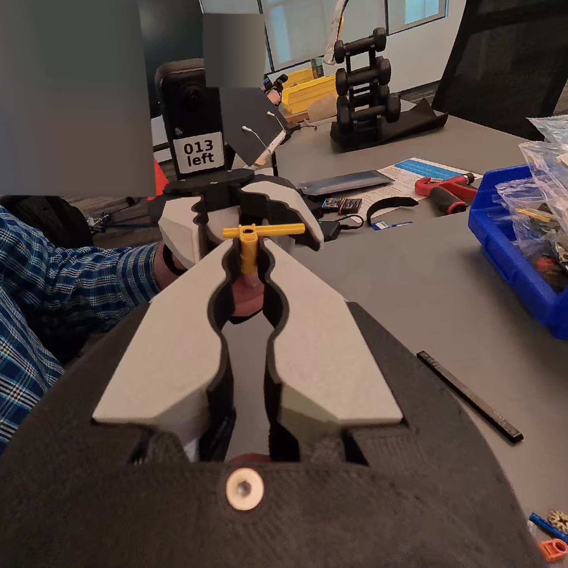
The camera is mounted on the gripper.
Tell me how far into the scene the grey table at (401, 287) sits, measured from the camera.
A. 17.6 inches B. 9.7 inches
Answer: A
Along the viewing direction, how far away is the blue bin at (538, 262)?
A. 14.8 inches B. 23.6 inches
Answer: A
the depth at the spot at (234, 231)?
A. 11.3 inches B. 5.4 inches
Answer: B
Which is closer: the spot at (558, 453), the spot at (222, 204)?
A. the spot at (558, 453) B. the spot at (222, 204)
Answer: B
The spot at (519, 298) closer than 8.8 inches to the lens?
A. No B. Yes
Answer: A
